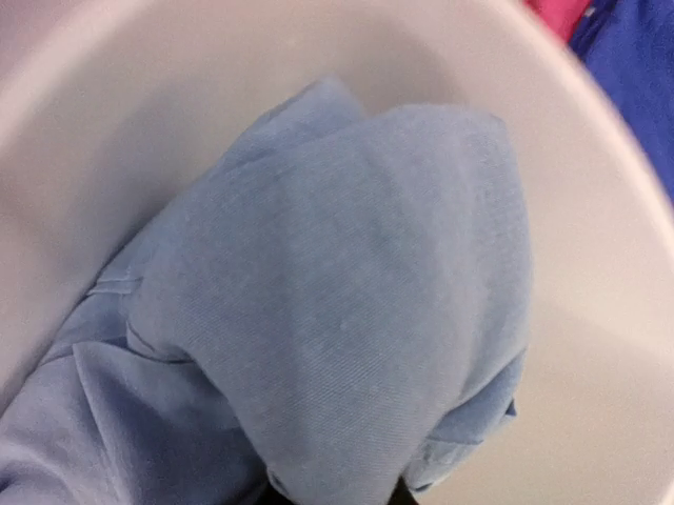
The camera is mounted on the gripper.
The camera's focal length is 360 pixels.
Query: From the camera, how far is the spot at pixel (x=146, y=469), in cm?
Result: 8.8
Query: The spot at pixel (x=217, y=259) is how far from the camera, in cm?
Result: 7.3
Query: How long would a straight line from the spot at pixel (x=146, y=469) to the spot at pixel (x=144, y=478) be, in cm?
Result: 0.4
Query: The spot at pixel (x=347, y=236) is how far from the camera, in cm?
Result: 7.3
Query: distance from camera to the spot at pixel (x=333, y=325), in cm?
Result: 7.0
